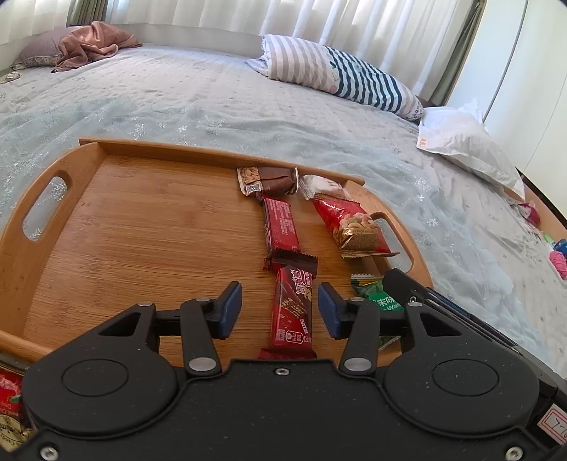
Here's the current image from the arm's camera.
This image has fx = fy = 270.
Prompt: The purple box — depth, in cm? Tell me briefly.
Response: I don't see any purple box in this image.

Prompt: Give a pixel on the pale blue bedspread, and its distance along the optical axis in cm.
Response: column 177, row 92, 51 cm

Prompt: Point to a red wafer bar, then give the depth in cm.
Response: column 292, row 312, 17 cm

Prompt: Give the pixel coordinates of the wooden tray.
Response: column 142, row 220

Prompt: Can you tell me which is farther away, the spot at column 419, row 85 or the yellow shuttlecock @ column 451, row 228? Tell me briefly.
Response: I can't tell, because I don't see any yellow shuttlecock.

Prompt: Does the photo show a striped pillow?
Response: Yes

